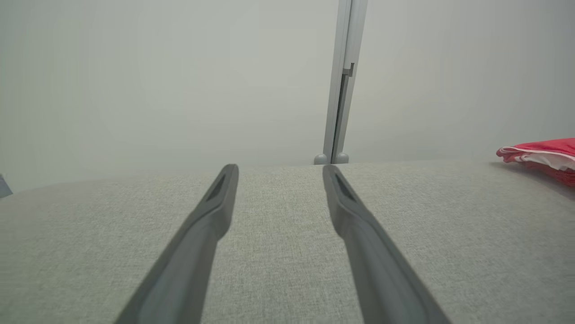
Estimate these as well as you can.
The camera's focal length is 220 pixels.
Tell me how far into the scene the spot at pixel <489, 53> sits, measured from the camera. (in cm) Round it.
59
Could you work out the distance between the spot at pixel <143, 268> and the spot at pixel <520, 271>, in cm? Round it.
34
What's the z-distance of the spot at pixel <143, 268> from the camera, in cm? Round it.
19
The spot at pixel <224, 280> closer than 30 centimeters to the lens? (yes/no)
yes
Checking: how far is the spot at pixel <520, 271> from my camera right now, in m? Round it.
0.18
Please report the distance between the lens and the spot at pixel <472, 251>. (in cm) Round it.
20
